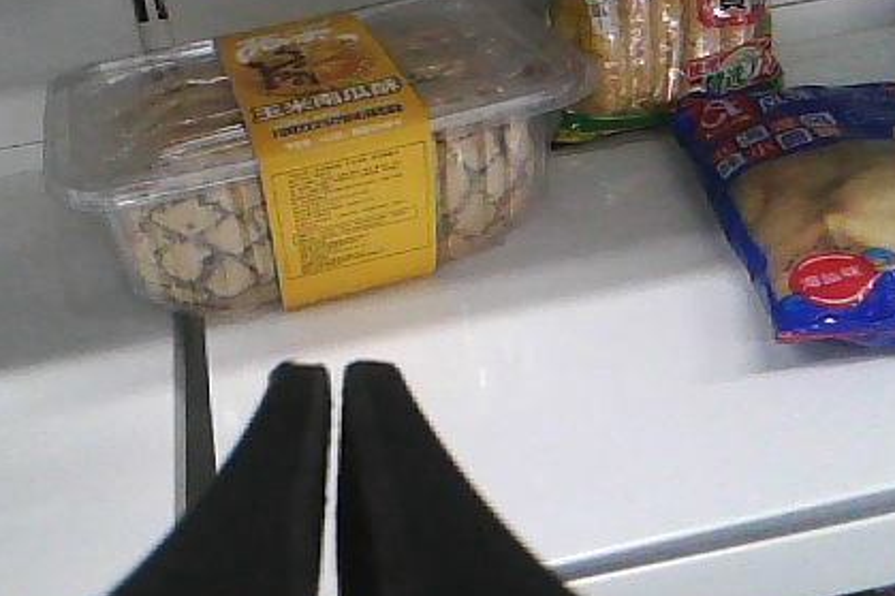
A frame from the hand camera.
> Along the line the hand is pointing, how far ahead of the fingertips does the yellow label lie? Answer in a sentence.
The along-axis distance from the fingertips to the yellow label works out to 34.0 centimetres.
> Where along the depth axis is the snack bag at pixel (866, 229), counting from the camera? Answer in a sentence.
The picture puts the snack bag at pixel (866, 229) at a depth of 43.9 centimetres.
> How far left or right of the fingertips is the snack bag at pixel (866, 229)? Answer in a sentence.
I need to move sideways to line up with the snack bag at pixel (866, 229), and the move is 21.7 centimetres right.
